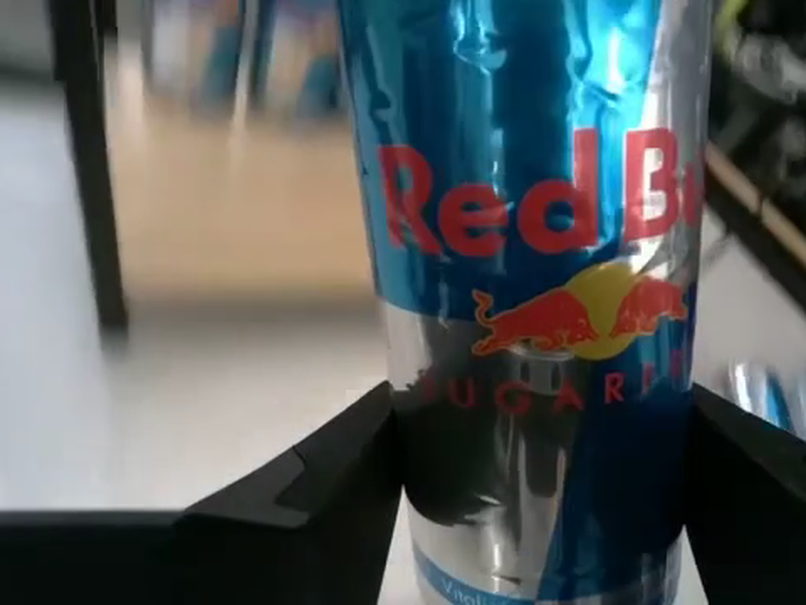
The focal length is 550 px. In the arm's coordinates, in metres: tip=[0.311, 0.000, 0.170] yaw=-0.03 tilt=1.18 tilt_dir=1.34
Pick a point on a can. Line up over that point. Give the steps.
Can: at (533, 288)
Going straight down, the gripper lands: below the picture
Gap right in the picture ≈ -0.022 m
Gap up in the picture ≈ -0.015 m (measured in the arm's xy plane; from this camera angle, the point appears above the landing spot)
Picture right, in the arm's axes = (cos(yaw), sin(yaw)) = (cos(-0.03), sin(-0.03)) = (1.000, -0.030)
Picture up, in the arm's axes = (-sin(yaw), cos(yaw)) = (0.030, 1.000)
Move = gap right * picture right + gap up * picture up = -0.022 * (1.000, -0.030) + (-0.015) * (0.030, 1.000) = (-0.022, -0.014) m
New position = tip + move = (0.311, 0.000) + (-0.022, -0.014) = (0.289, -0.014) m
Distance to move = sqrt((-0.022)^2 + (-0.014)^2) = 0.026 m
Lined up to begin with (within 0.02 m)? 0.026 >= 0.02, so no
